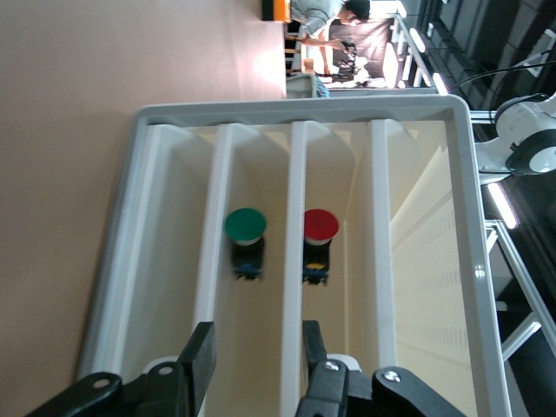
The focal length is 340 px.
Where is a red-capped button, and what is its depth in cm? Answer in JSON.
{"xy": [321, 226], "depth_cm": 30.2}
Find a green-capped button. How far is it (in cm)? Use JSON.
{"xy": [246, 223], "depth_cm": 30.5}
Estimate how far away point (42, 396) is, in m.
0.217
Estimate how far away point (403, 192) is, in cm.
40.4
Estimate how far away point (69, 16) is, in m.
0.228
